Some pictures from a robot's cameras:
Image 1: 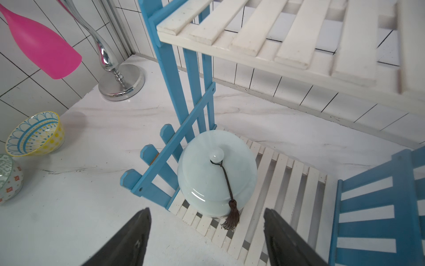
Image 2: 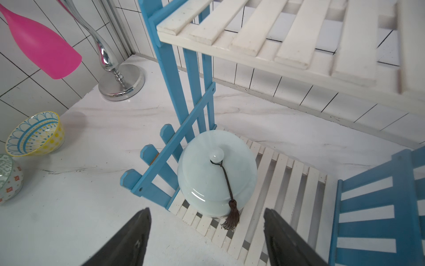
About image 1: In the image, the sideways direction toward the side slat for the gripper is right.
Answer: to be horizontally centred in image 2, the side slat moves left.
